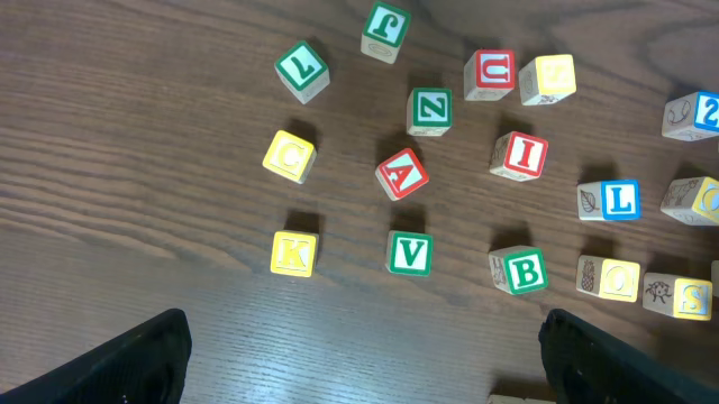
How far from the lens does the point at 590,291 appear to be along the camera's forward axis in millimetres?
284

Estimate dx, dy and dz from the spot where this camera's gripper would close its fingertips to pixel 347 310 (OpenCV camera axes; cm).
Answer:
(-1.0, 5.3, 19.9)

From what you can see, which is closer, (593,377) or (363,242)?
(593,377)

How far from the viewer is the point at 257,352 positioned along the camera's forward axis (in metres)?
0.290

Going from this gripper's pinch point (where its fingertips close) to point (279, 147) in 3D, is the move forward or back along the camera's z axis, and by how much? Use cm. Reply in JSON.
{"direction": "forward", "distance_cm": 17.2}

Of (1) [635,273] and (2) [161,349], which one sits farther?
(1) [635,273]

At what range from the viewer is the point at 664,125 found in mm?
310

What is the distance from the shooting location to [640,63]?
314 millimetres

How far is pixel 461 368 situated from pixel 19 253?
0.364 meters

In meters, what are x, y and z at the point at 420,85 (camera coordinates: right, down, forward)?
(0.049, -0.098, 0.305)

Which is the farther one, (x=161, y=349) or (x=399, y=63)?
(x=399, y=63)

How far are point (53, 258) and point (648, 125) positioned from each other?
50.6cm

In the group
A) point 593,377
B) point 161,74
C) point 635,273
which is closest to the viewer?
point 593,377

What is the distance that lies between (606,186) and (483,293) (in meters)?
0.125

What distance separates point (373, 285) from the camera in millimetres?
296

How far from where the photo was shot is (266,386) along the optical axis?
289 mm

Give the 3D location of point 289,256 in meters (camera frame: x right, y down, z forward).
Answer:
(-0.053, 0.039, 0.264)

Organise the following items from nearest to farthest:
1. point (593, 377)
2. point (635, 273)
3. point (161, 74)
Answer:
point (593, 377) → point (635, 273) → point (161, 74)

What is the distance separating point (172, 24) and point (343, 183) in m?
0.194

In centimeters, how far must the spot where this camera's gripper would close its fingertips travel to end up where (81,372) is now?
5.8

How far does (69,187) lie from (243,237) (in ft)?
0.476

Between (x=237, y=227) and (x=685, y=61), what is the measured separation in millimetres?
409

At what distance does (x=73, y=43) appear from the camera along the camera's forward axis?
0.295 meters

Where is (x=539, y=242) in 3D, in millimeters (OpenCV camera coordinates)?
(148, 34, 303)

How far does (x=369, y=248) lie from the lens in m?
0.297

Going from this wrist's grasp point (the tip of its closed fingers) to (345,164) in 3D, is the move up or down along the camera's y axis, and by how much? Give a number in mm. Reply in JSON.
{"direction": "up", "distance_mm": 65}

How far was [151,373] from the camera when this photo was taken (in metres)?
0.080
